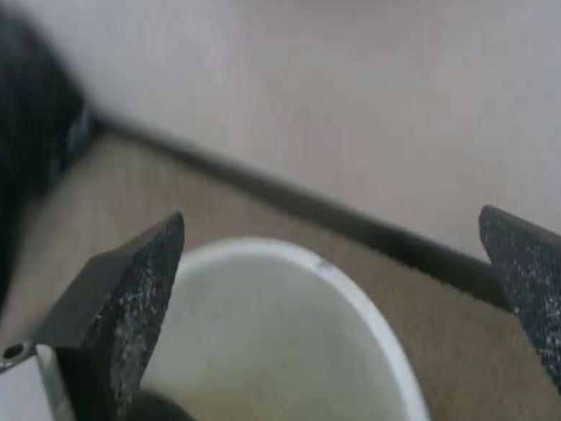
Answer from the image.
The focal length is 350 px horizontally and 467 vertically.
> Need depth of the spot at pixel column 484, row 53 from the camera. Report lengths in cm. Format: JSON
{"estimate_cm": 29.4}
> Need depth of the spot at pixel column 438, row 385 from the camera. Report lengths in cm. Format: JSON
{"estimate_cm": 43.6}
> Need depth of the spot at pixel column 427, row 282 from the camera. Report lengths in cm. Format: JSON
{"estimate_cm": 50.3}
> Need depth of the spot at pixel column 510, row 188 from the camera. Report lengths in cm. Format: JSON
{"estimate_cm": 35.7}
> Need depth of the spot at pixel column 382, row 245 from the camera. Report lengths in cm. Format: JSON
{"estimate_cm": 53.2}
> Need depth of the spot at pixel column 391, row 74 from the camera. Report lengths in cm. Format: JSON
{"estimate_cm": 35.8}
